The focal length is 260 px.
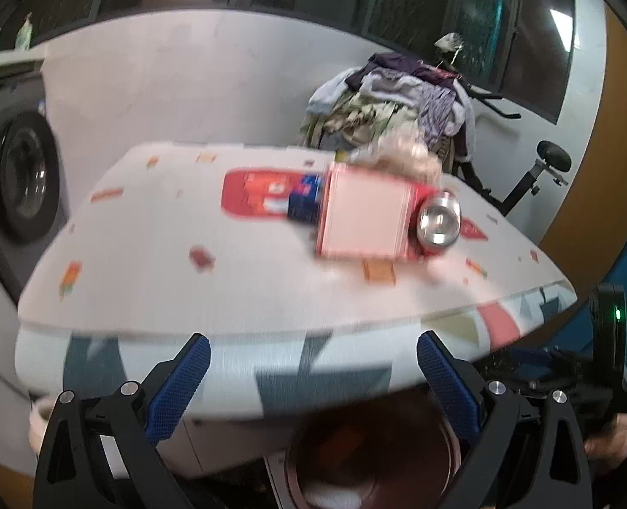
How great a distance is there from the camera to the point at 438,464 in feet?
0.910

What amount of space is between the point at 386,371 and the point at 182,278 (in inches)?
8.44

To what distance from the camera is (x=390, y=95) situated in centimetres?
87.9

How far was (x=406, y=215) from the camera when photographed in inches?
11.80

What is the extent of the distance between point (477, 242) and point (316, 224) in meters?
0.315

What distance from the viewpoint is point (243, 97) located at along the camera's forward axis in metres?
1.007

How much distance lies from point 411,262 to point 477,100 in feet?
5.406

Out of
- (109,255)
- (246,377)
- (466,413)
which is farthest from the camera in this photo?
(109,255)

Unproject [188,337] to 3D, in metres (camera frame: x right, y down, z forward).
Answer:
(-0.104, 0.069, 0.191)

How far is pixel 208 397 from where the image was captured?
0.163 meters

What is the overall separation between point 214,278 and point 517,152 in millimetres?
1672

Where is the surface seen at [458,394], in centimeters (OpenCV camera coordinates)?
(4.9, 4.7, 6.8)

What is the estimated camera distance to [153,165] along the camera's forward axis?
0.415 m

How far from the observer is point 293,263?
28.6 centimetres

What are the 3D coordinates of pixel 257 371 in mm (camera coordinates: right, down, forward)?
(-44, 91, 186)

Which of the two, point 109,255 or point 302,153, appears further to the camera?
point 302,153

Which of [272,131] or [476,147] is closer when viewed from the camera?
[272,131]

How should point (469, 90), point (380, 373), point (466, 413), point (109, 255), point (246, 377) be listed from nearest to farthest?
point (466, 413)
point (246, 377)
point (380, 373)
point (109, 255)
point (469, 90)

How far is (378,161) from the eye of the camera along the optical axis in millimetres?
252

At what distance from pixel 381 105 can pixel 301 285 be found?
3.009 ft

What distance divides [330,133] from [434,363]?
1123mm

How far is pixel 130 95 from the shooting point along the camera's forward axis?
730 millimetres

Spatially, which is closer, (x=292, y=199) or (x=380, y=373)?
(x=380, y=373)
